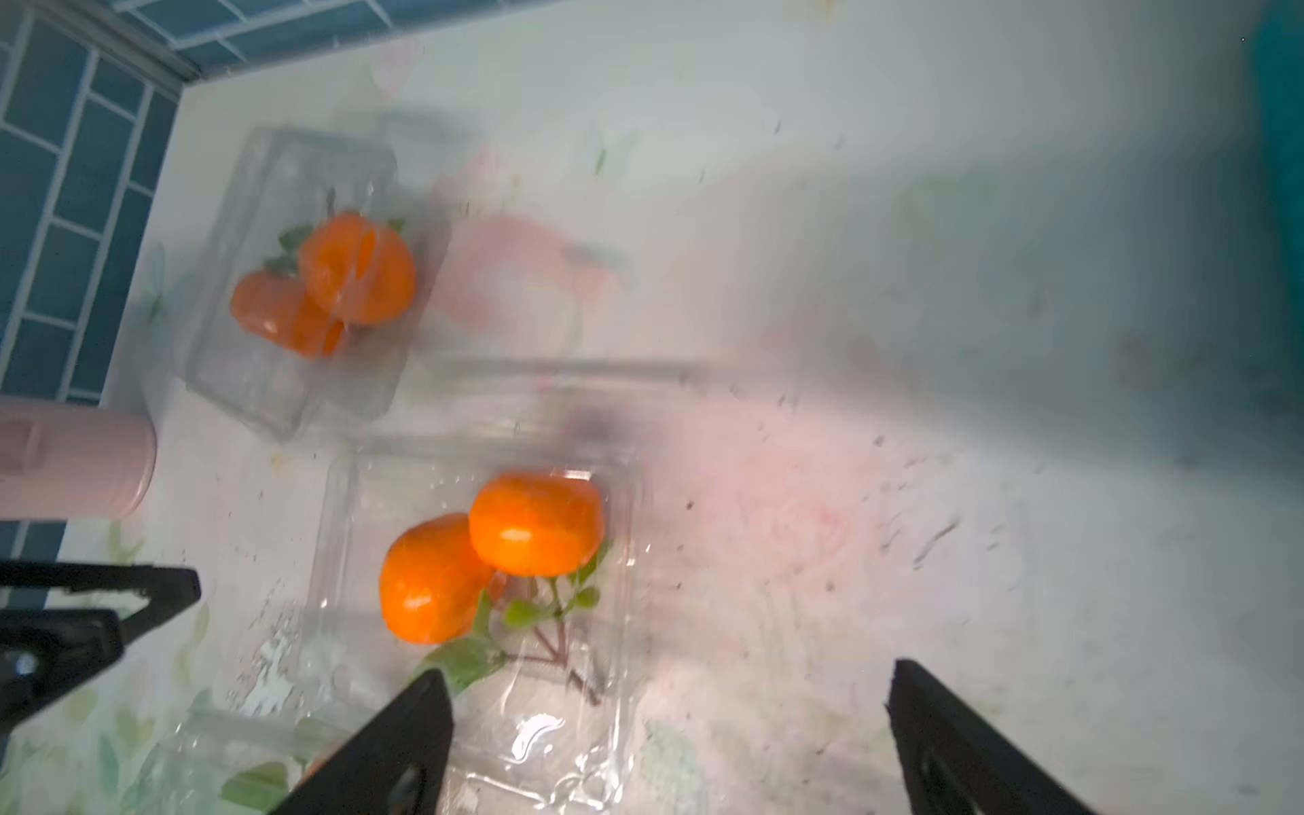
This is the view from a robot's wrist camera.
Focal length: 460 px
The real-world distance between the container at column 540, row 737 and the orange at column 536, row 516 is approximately 0.13 m.
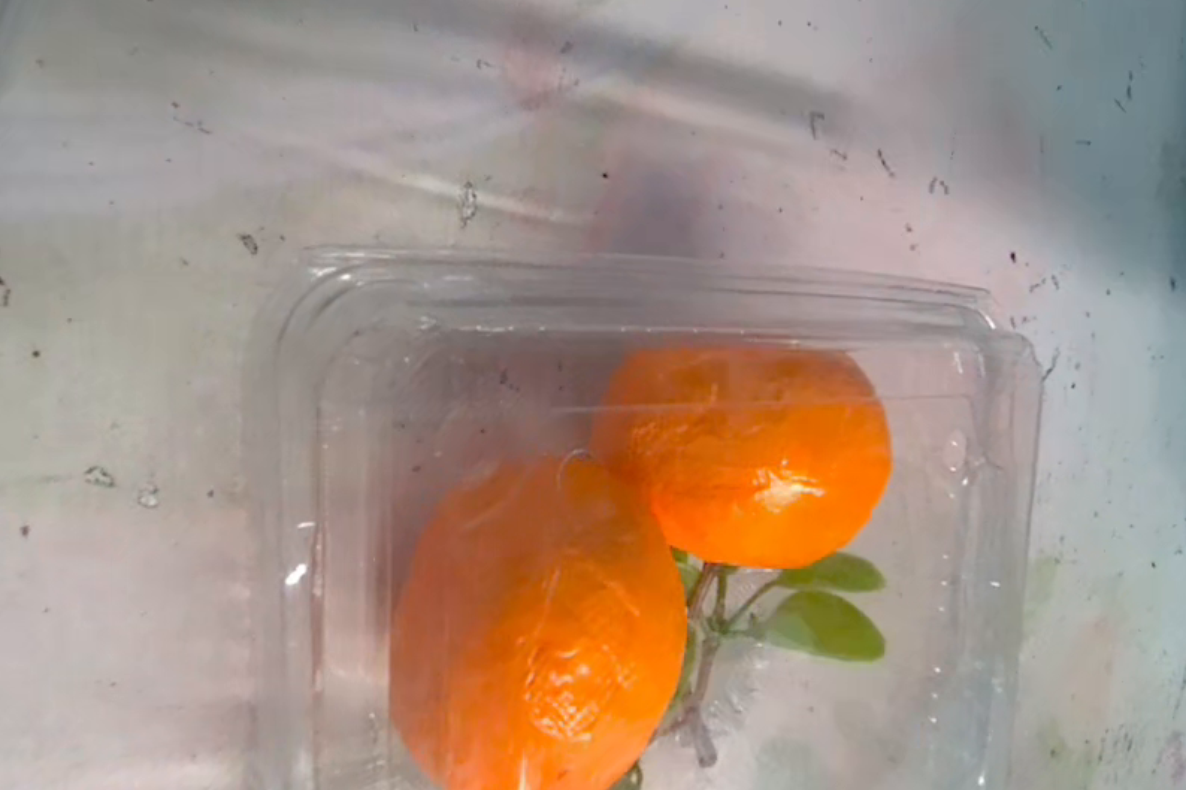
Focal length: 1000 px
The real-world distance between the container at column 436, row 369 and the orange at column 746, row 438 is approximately 0.07 m.
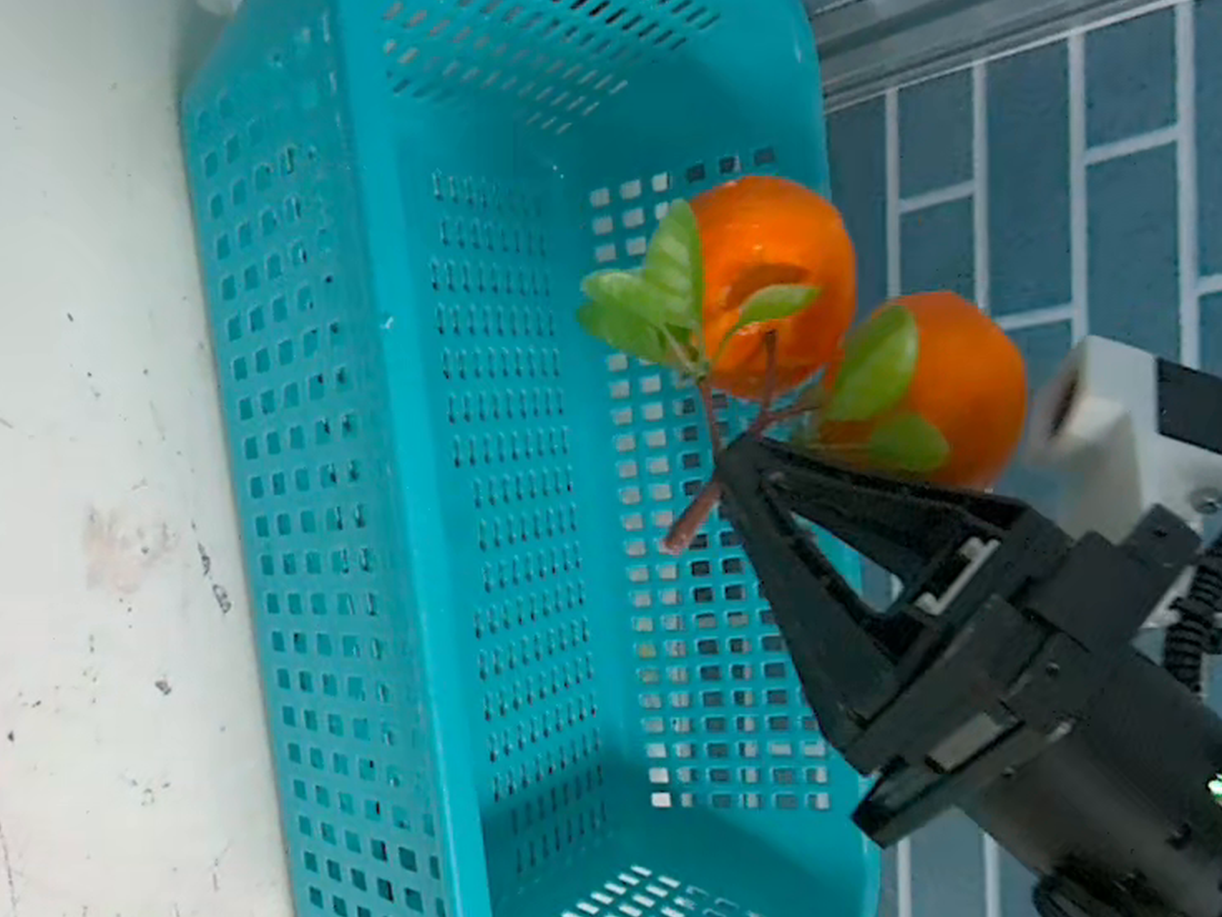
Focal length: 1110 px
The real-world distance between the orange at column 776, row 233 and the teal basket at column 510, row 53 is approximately 0.12 m.
